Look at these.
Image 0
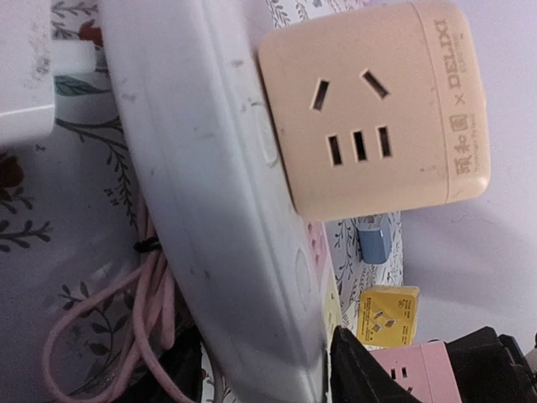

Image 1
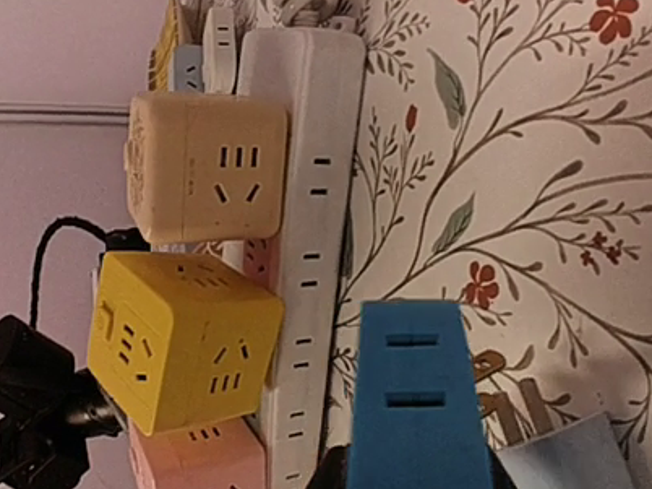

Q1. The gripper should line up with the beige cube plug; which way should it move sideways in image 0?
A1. right

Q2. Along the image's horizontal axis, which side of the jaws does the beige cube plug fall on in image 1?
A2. left

